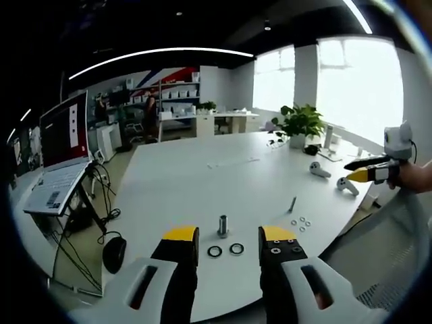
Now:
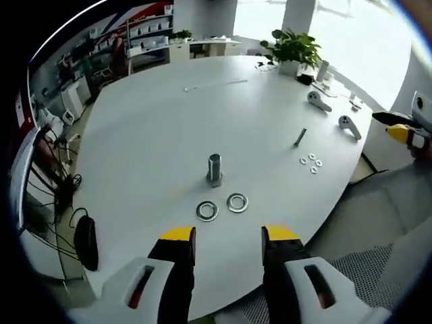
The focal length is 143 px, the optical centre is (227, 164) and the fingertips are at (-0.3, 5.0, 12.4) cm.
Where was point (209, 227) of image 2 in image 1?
[215, 262]
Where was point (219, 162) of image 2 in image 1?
[225, 221]
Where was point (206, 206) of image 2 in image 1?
[214, 249]
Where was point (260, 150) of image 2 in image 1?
[260, 215]
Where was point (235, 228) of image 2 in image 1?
[234, 265]
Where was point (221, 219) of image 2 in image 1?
[224, 257]
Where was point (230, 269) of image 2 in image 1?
[225, 291]
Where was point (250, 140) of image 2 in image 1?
[253, 208]
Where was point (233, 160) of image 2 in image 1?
[238, 222]
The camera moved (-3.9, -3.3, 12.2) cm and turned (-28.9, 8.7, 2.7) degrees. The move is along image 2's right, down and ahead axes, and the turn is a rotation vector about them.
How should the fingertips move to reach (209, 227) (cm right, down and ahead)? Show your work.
Same point in image 1: (215, 262)
Lens distortion: too large to triangulate
Depth ~ 21.0 cm
Right of the camera ~ -2.8 cm
Down from the camera ~ 10.1 cm
From the fingertips = (right, down, depth) - fingertips = (-2.8, 10.1, 21.0) - (-0.3, 5.0, 12.4) = (-2.5, 5.1, 8.6) cm
Between the fingers? no
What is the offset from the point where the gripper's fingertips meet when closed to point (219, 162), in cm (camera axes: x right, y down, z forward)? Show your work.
Same point in image 1: (225, 221)
Lens distortion: too large to triangulate
Depth ~ 21.2 cm
Right of the camera = (x - centre x) * depth / focal length = (219 - 227) * 21.2 / 143 = -1.2 cm
Down from the camera = (y - centre y) * depth / focal length = (162 - 164) * 21.2 / 143 = -0.3 cm
From the fingertips = (right, down, depth) - fingertips = (-1.2, -0.3, 21.2) - (-0.3, 5.0, 12.4) = (-0.9, -5.3, 8.8) cm
Between the fingers? no
